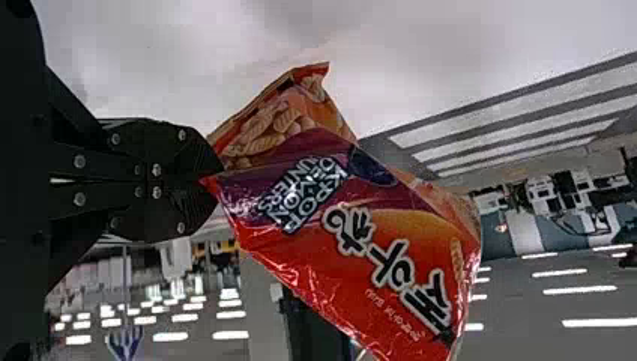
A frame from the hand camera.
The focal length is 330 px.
Q1. What's nearer the camera in this picture, the spot at column 495, row 101 or the spot at column 461, row 155?
A1. The spot at column 495, row 101 is closer.

Q2. How far does the spot at column 537, row 146 lie from the point of view of this shot? Answer in metres.
A2. That's 4.64 m.

Q3. how far away is the spot at column 478, row 157 from the camera in this shot
Answer in metres.
A3. Maybe 4.75 m.

Q4. What distance separates the spot at column 268, row 279 from the camera? Answer in metres.
A4. Roughly 2.45 m from the viewpoint.

Q5. Any idea how far the spot at column 598, row 164 is from the spot at column 495, row 101? Answer in metres.
A5. roughly 4.07 m

Q6. What's the as-the-crow-flies distance from the spot at column 268, row 279 to the spot at column 537, row 146? Answer in metres.
A6. Best guess: 4.28 m.

Q7. what depth is the spot at column 585, row 154 at
Answer in metres.
A7. Approximately 5.48 m.

Q8. For this image, determine the depth of the spot at column 598, row 164. Answer in metres.
A8. Somewhere near 5.23 m.

